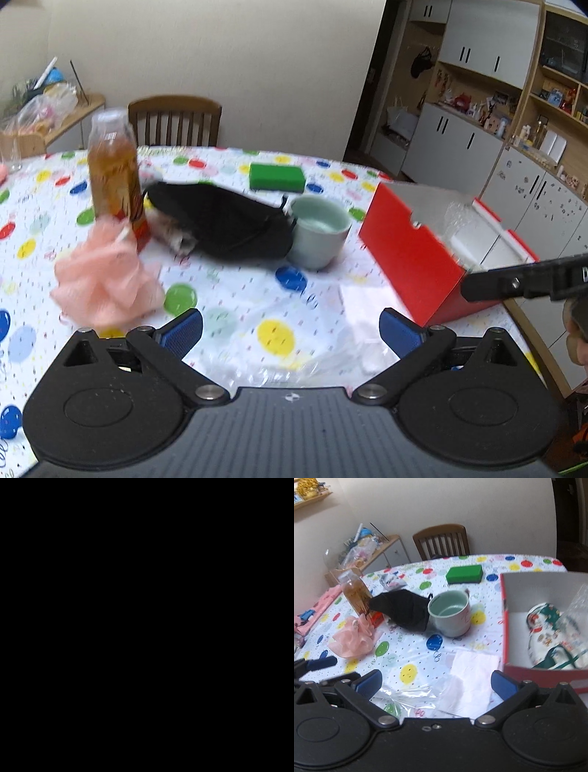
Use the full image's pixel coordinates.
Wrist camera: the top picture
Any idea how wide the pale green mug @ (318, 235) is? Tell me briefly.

roughly 6.6cm

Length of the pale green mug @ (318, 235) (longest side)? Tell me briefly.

Approximately 10.2cm.

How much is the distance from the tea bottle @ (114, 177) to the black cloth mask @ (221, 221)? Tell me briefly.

It's about 14.6cm.

